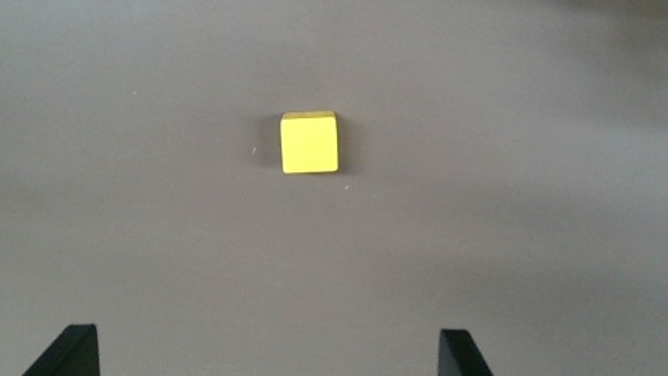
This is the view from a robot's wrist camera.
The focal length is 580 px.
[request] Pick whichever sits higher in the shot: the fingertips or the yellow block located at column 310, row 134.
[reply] The yellow block located at column 310, row 134.
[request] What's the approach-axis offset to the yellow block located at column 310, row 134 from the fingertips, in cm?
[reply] About 36.1 cm.
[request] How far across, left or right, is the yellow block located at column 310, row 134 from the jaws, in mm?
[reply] Right by 13 mm.
